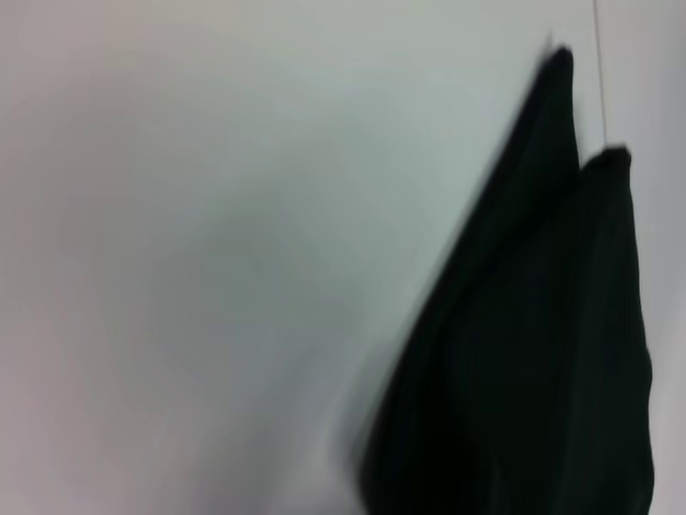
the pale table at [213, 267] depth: 12.3 cm
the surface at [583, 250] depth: 26.1 cm
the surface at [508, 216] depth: 23.8 cm
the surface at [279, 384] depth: 14.2 cm
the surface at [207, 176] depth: 12.0 cm
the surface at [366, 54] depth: 15.8 cm
